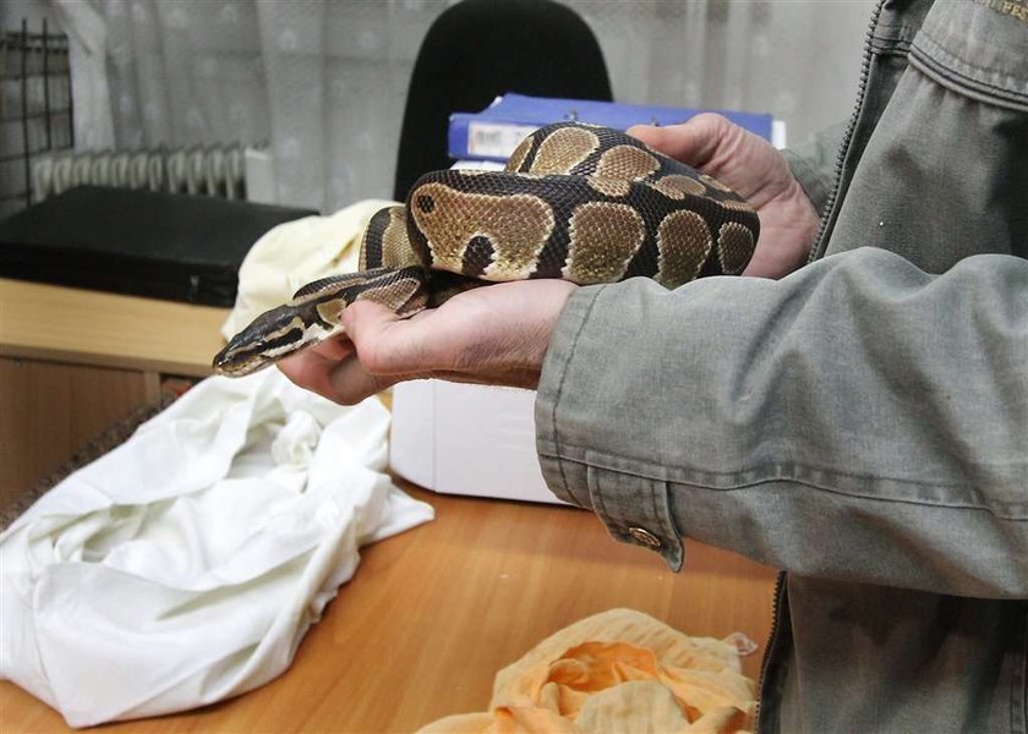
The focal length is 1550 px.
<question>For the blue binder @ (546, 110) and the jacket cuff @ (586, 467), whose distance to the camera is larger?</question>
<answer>the blue binder</answer>
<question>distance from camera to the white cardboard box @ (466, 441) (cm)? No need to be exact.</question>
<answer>approximately 128 centimetres</answer>
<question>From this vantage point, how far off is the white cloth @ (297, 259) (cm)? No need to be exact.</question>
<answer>approximately 146 centimetres</answer>
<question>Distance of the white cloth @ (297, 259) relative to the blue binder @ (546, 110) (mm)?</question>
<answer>approximately 272 millimetres</answer>
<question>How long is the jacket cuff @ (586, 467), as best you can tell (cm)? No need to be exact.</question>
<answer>approximately 15 centimetres</answer>
